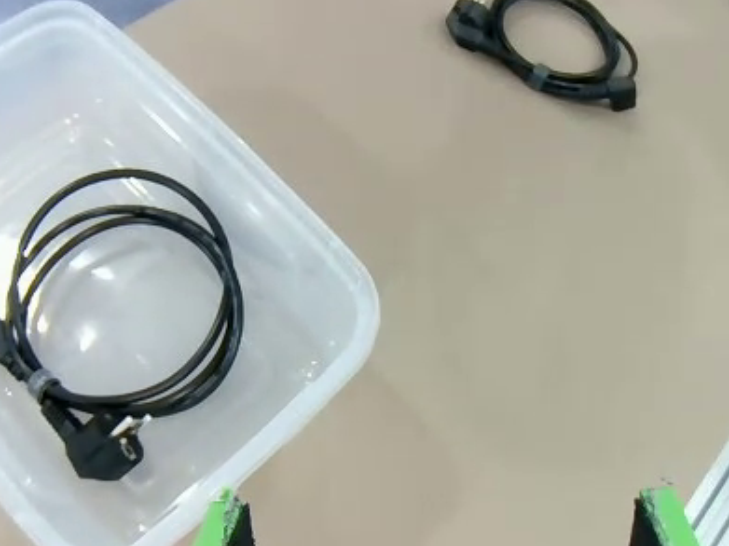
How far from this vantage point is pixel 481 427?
429 mm

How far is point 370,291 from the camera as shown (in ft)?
1.110

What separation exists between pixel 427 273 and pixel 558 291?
0.324 feet

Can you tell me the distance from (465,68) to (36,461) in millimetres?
457

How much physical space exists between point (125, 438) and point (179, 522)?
0.096 meters

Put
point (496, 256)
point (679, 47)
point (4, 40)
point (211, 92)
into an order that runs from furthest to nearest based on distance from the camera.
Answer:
point (679, 47) > point (211, 92) > point (496, 256) > point (4, 40)

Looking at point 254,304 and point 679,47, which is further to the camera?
point 679,47

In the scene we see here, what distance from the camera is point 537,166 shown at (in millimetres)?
534

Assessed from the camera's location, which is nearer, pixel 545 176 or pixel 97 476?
pixel 97 476

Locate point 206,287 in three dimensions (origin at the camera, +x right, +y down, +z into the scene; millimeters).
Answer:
(-106, 9, 443)

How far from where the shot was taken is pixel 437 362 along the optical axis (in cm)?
44.6

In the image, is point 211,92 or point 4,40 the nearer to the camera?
point 4,40

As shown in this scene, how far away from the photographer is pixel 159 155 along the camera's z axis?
43.8cm

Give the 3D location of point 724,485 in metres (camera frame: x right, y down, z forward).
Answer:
(0.354, 0.207, 0.579)

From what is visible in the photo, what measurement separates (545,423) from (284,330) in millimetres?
185

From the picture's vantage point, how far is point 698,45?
649mm

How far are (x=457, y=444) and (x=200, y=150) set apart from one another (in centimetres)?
24.2

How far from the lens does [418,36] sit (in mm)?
584

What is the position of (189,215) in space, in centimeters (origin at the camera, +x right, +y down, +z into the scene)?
(-12.2, -4.1, 45.9)

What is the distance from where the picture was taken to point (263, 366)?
423 mm

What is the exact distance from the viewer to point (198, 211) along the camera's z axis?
415mm

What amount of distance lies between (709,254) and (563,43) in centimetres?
24.6

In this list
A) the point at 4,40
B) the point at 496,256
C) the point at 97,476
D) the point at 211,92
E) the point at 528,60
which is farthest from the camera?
the point at 528,60
